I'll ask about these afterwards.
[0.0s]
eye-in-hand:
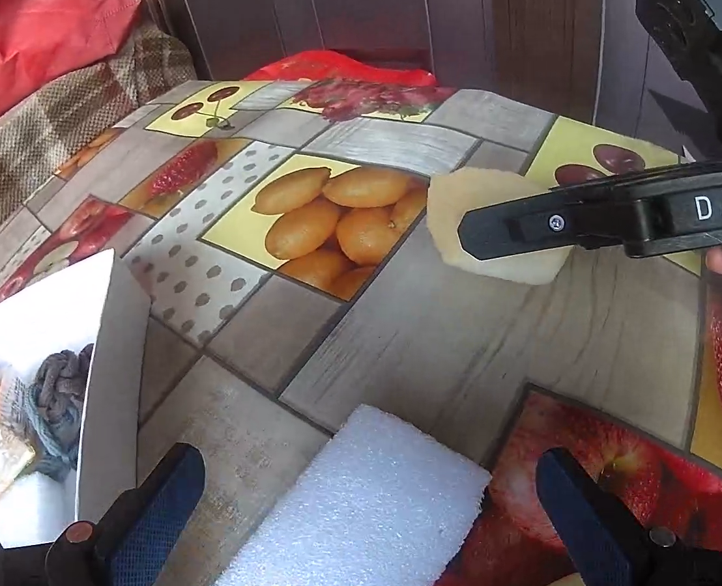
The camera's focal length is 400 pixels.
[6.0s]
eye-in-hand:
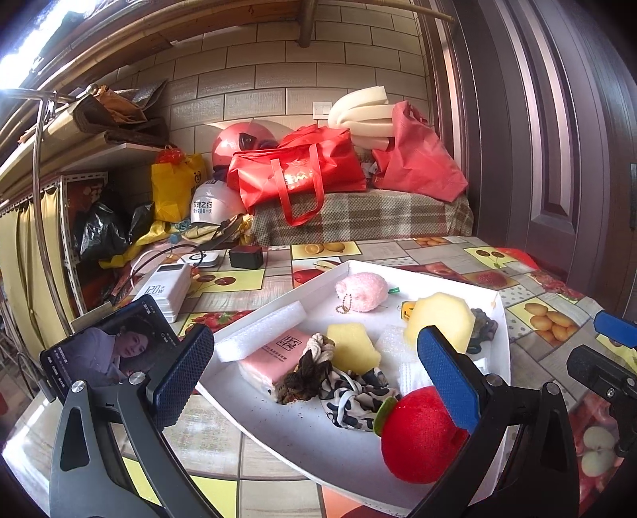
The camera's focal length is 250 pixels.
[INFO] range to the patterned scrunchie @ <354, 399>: 144 millimetres
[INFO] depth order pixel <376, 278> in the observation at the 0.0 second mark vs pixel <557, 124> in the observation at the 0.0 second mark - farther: pixel <557, 124> in the observation at the 0.0 second mark
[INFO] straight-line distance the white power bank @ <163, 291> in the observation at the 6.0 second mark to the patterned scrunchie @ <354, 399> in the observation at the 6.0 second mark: 294 millimetres
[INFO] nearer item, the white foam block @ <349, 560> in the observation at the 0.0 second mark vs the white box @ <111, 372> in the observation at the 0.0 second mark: the white foam block
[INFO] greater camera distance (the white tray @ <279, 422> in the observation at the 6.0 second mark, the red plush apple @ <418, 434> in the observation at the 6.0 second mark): the white tray
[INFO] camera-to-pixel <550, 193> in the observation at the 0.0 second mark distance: 116 millimetres
